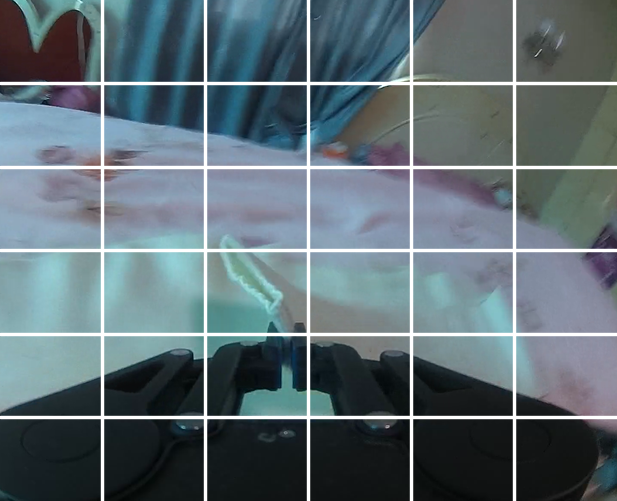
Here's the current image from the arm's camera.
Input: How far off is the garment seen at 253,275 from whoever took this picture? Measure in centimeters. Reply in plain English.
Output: The camera is 15.7 cm from the garment seen at 253,275.
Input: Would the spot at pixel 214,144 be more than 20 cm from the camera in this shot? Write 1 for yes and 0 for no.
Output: 1
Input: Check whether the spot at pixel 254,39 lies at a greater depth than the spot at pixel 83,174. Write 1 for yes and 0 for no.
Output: 1
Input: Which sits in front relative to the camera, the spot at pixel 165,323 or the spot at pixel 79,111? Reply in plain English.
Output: The spot at pixel 165,323 is closer.
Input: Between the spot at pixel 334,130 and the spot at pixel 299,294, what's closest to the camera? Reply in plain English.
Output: The spot at pixel 299,294 is nearer the lens.
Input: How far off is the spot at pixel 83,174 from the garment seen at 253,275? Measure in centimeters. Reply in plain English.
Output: I get 23.8 cm.
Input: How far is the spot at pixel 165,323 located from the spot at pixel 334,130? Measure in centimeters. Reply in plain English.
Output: Approximately 145.9 cm.
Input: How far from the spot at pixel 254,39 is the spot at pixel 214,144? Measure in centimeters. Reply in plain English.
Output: I'd say 107.9 cm.
